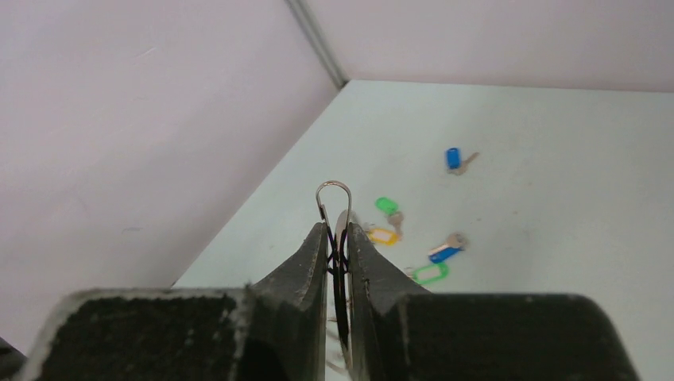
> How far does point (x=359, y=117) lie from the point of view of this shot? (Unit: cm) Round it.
76 cm.
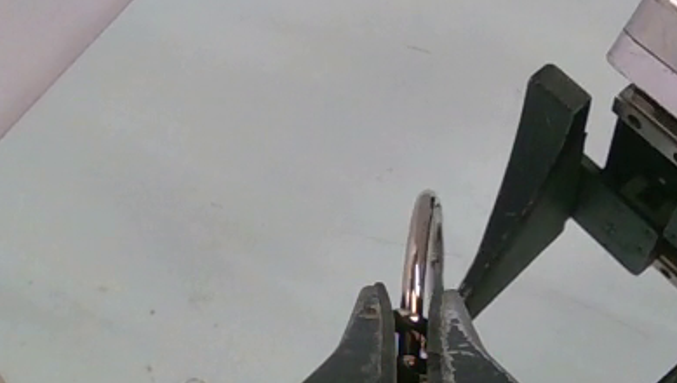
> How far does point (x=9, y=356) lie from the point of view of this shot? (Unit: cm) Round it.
62 cm.
